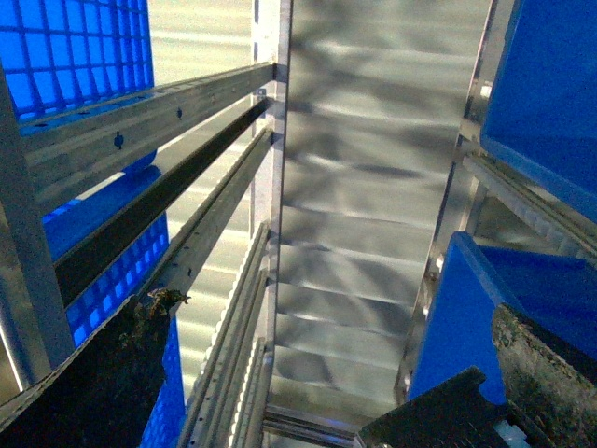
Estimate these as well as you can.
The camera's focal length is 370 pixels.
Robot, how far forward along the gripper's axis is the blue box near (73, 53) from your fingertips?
~198 millimeters
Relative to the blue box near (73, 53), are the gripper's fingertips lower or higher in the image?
Lower
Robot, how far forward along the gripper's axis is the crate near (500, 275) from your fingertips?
~221 millimeters
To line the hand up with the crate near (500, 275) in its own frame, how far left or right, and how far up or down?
Right by 193 millimeters, then down by 156 millimeters
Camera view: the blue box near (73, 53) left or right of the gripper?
Left
